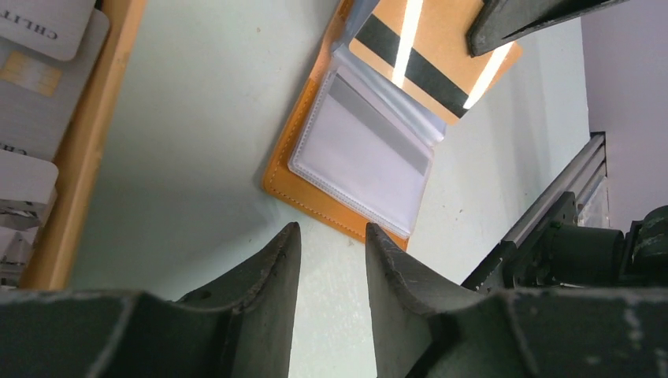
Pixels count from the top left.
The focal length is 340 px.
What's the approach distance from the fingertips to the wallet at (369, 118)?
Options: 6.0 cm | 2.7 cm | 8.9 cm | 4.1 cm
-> 6.0 cm
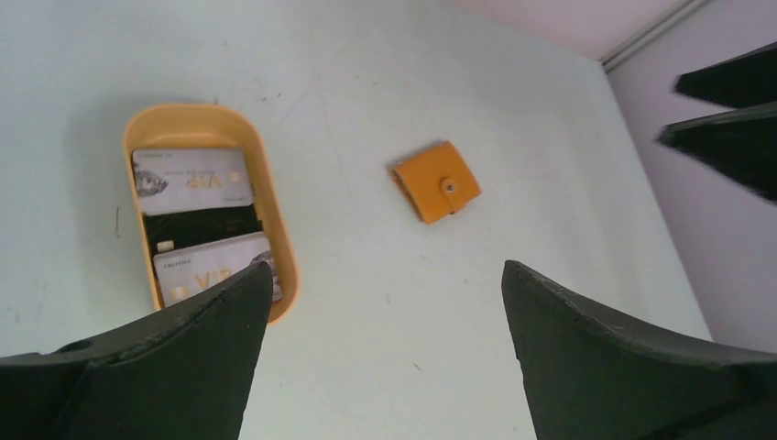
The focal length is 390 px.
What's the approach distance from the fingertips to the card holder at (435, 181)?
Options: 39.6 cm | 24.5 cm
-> 24.5 cm
